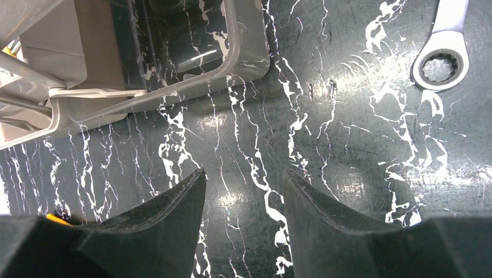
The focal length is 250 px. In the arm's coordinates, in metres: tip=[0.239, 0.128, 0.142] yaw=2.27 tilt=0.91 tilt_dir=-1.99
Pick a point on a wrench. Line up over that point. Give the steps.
Wrench: pixel (445, 44)
Spot straight below the gripper: (299, 148)
Error right in the picture ≈ 0.117 m
Error up in the picture ≈ 0.088 m
Picture right, in the arm's axes = (cos(yaw), sin(yaw)) = (cos(2.27), sin(2.27)) = (-0.644, 0.765)
Picture up, in the arm's axes = (-sin(yaw), cos(yaw)) = (-0.765, -0.644)
Move = error right · picture right + error up · picture up = 0.117 · (-0.644, 0.765) + 0.088 · (-0.765, -0.644) = (-0.143, 0.033) m
Goal = tip + move = (0.239, 0.128) + (-0.143, 0.033) = (0.096, 0.161) m
Distance to move = √((-0.143)² + 0.033²) = 0.147 m
Already lined up (within 0.02 m)? 0.147 ≥ 0.02, so no
